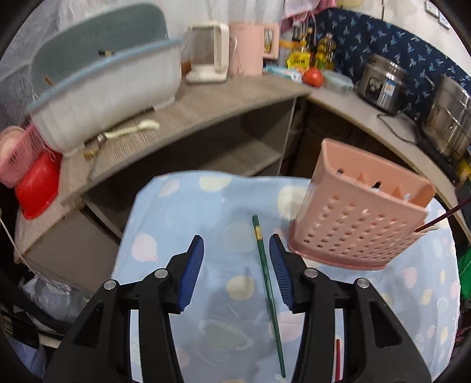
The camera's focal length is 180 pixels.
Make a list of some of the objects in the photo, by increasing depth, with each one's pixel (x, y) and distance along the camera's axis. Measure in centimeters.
- pink plastic basket: [360, 209], 14.2 cm
- green chopstick: [265, 269], 21.5 cm
- pink electric kettle: [252, 42], 48.7 cm
- white blender base: [193, 76], 51.5 cm
- clear plastic container: [338, 82], 58.4 cm
- red tomato: [313, 77], 60.5 cm
- clear plastic container: [286, 48], 64.0 cm
- cooking oil bottle: [324, 57], 67.3 cm

